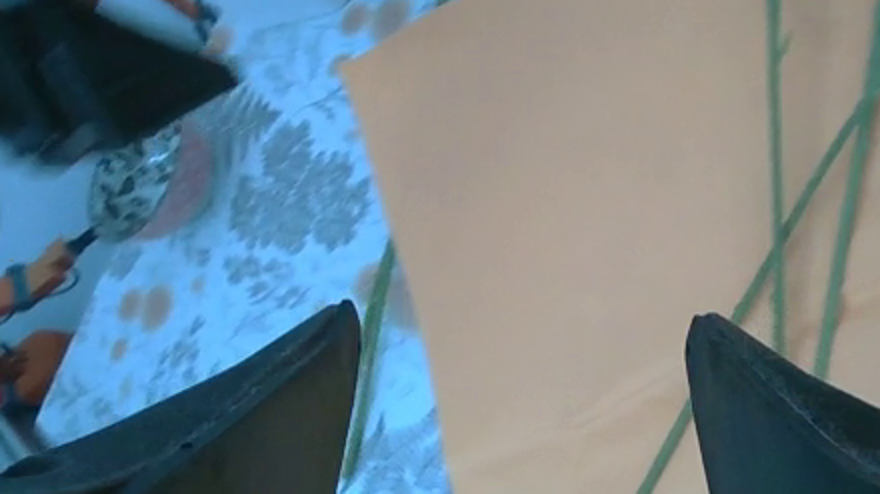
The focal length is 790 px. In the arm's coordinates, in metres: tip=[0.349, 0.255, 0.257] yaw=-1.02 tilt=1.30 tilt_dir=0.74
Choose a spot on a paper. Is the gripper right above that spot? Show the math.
Paper: at (563, 125)
Where the gripper would land: (829, 444)
Offset right in the image ≈ -0.126 m
Offset up in the image ≈ 0.188 m
Image right, in the arm's axes = (cos(yaw), sin(yaw)) = (cos(-1.02), sin(-1.02)) = (0.523, -0.852)
Image up, in the arm's axes = (-sin(yaw), cos(yaw)) = (0.852, 0.523)
Move = offset right × image right + offset up × image up = -0.126 × (0.523, -0.852) + 0.188 × (0.852, 0.523) = (0.094, 0.206) m
Target = tip + move = (0.349, 0.255) + (0.094, 0.206) = (0.443, 0.461) m
Distance to move = √(0.094² + 0.206²) = 0.226 m
Lined up (within 0.02 m)? 0.226 ≥ 0.02, so no
